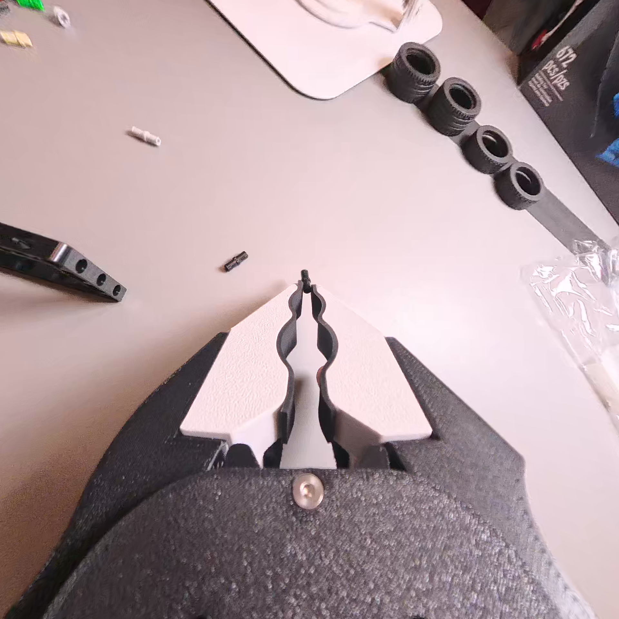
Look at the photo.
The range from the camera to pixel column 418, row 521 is 4.6 cm.
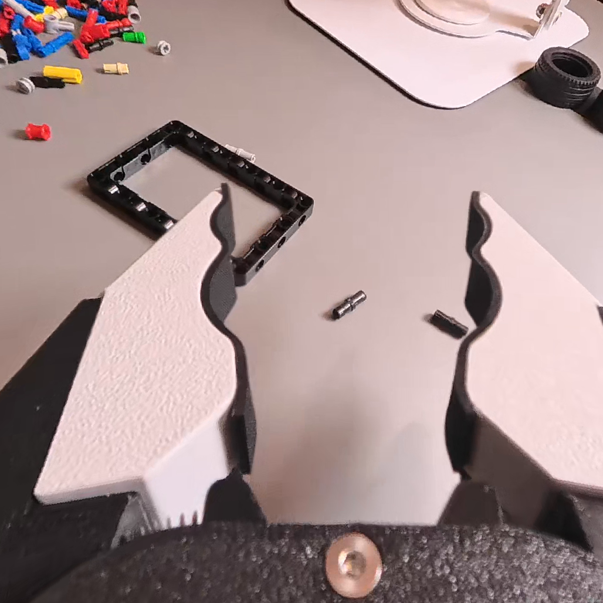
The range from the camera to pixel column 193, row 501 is 7.6 cm.
